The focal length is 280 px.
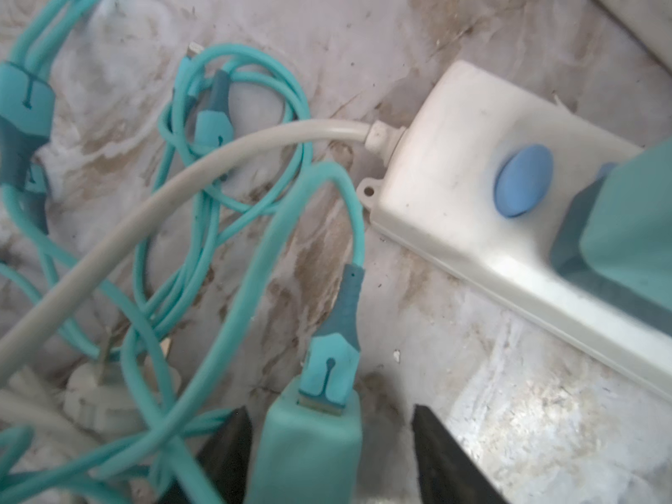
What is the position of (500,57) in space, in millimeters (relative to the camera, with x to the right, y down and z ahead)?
(66, -73, 116)

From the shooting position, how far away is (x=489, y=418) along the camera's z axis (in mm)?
100

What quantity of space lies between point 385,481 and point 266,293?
0.254ft

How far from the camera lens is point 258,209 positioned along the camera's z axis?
110mm

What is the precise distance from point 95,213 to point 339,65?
0.388ft

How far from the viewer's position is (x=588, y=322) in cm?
7.8

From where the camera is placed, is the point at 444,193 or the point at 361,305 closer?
the point at 444,193

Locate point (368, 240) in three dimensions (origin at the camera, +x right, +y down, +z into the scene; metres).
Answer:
(0.013, -0.004, 0.111)

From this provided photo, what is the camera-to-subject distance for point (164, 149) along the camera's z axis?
0.394 ft

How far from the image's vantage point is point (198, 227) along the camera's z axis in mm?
107

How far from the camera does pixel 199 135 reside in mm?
109

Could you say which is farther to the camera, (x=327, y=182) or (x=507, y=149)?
(x=327, y=182)

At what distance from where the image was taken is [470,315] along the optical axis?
0.343 feet

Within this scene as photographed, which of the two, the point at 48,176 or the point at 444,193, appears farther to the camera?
the point at 48,176

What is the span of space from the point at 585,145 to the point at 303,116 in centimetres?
9.4

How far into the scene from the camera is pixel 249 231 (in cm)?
11.4

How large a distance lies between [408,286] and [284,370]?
0.056 metres

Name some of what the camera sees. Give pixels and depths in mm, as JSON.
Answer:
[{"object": "blue switch", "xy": [522, 181], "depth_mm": 82}]
